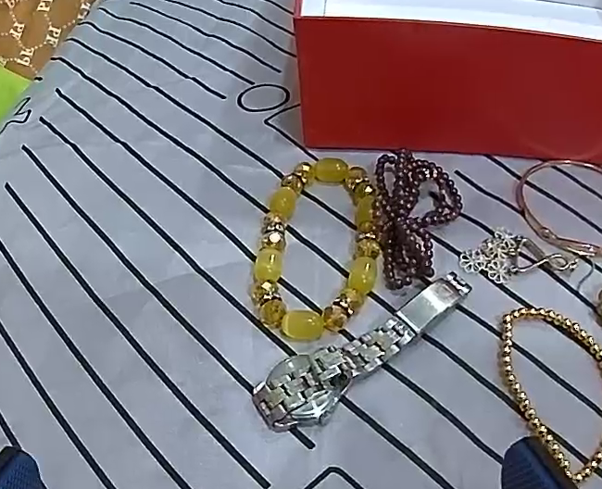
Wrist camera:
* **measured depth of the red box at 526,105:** 8.9 in
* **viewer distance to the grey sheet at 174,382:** 7.2 in
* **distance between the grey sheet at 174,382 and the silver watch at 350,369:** 2.3 in
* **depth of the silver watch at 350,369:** 7.2 in
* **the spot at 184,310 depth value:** 8.0 in
